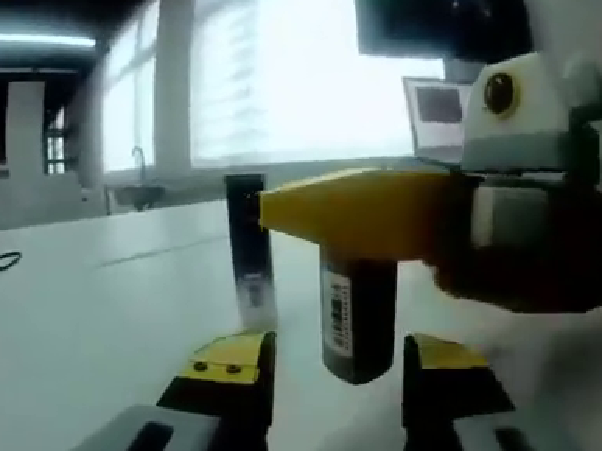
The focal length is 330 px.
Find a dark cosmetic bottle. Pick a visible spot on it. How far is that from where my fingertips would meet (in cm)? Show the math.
Where the fingertips would meet: pixel (318, 325), depth ≈ 12.4 cm
Dark cosmetic bottle: pixel (358, 319), depth ≈ 10.8 cm
Forward = object depth - fingertip depth = 10.8 - 12.4 = -1.6 cm
Right of the fingertips ≈ 1.4 cm
Down from the fingertips ≈ -0.9 cm
Straight-line distance = √(forward² + right² + down²) = √((-1.6)² + 1.4² + (-0.9)²) = 2.3 cm
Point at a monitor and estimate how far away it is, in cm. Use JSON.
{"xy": [437, 5], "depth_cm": 87.0}
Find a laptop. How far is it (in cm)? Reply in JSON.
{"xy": [437, 114], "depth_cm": 97.6}
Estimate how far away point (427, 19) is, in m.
0.882
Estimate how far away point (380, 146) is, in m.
1.365
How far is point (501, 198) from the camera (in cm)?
9.6
